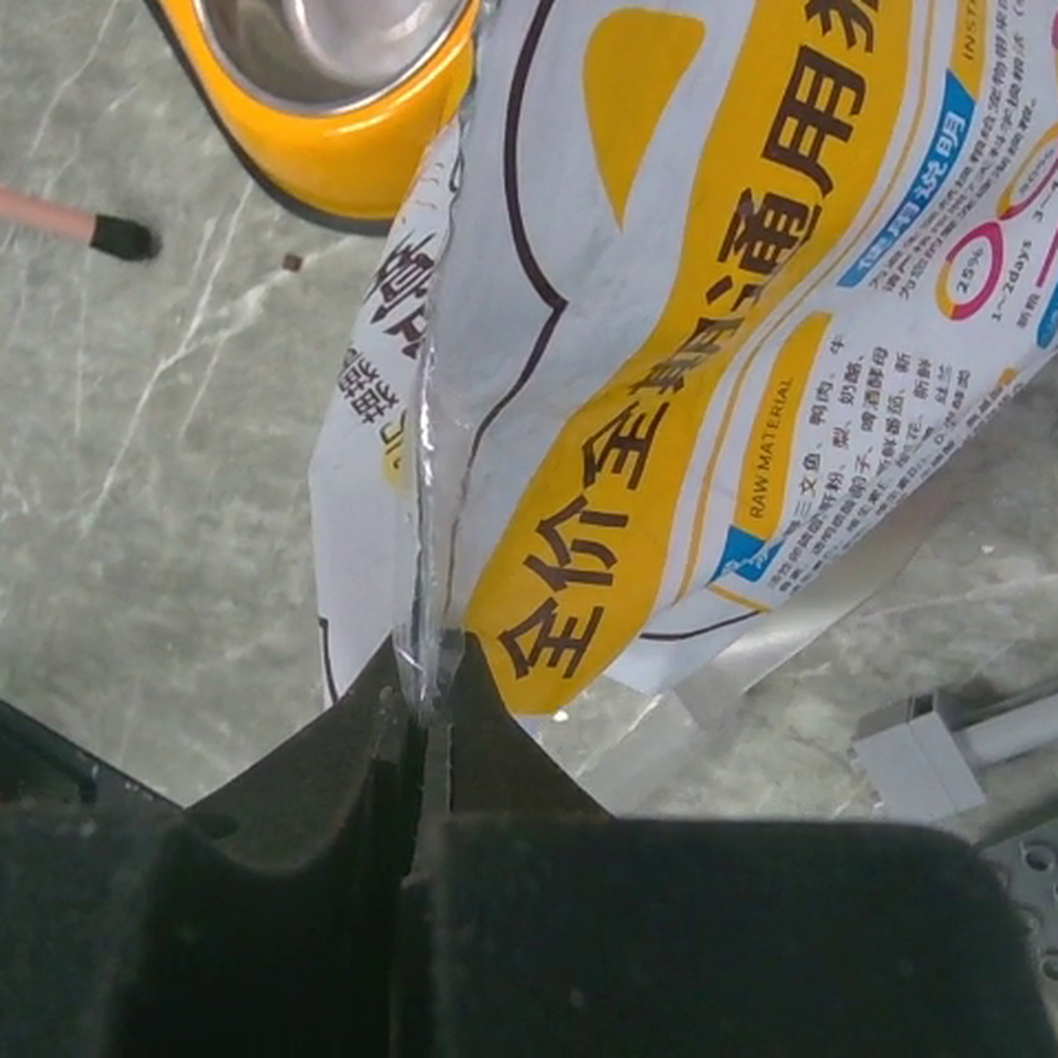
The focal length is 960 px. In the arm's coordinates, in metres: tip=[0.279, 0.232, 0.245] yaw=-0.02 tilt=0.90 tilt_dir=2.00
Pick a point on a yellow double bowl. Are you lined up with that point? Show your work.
Yellow double bowl: pixel (331, 78)
Going straight down, the gripper lands at: (760, 529)
Gap right in the picture ≈ -0.175 m
Gap up in the picture ≈ 0.184 m
Picture right, in the arm's axes = (cos(yaw), sin(yaw)) = (cos(-0.02), sin(-0.02)) = (1.000, -0.020)
Picture up, in the arm's axes = (-sin(yaw), cos(yaw)) = (0.020, 1.000)
Move = gap right × picture right + gap up × picture up = -0.175 × (1.000, -0.020) + 0.184 × (0.020, 1.000) = (-0.171, 0.188) m
Target = tip + move = (0.279, 0.232) + (-0.171, 0.188) = (0.108, 0.420) m
Distance to move = √((-0.171)² + 0.188²) = 0.254 m
Lined up (within 0.02 m)? 0.254 ≥ 0.02, so no
